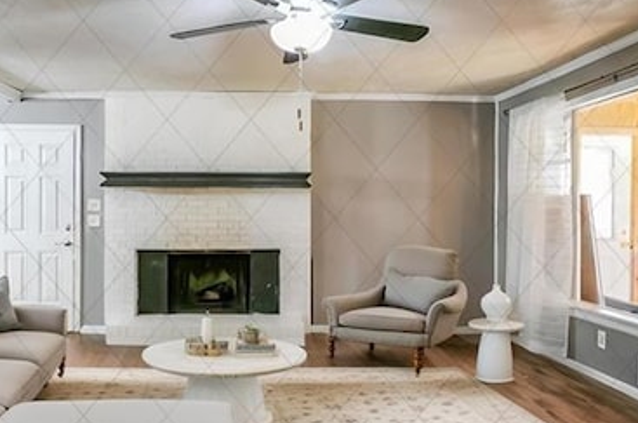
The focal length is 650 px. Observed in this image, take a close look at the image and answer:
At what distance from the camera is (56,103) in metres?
5.78

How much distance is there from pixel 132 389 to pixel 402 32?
105 inches

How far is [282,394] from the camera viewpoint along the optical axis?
3921mm

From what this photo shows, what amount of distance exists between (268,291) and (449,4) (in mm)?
3107

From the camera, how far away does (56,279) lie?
5.76 metres

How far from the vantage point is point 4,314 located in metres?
3.79

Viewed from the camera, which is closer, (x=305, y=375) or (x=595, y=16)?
(x=595, y=16)

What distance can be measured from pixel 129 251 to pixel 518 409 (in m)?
3.42

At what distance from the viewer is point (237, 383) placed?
3.33 meters

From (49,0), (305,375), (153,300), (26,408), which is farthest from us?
(153,300)

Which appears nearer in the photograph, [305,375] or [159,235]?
[305,375]

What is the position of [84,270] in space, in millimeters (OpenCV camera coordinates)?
(-2116, 533, 5782)

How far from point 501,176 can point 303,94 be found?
194cm

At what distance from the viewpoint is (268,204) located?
18.6 feet

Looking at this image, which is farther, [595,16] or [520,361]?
[520,361]

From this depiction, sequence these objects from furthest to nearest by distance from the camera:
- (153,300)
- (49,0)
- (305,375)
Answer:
(153,300)
(305,375)
(49,0)

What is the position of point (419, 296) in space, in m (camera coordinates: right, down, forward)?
(0.74, 0.63, 4.84)

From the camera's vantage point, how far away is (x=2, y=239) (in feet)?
18.8

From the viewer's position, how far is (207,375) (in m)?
3.13

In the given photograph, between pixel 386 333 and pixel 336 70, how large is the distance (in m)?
1.96

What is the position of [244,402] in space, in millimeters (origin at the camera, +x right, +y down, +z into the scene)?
(-383, 976, 3304)

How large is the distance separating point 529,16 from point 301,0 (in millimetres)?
1575

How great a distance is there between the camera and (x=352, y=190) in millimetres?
5949
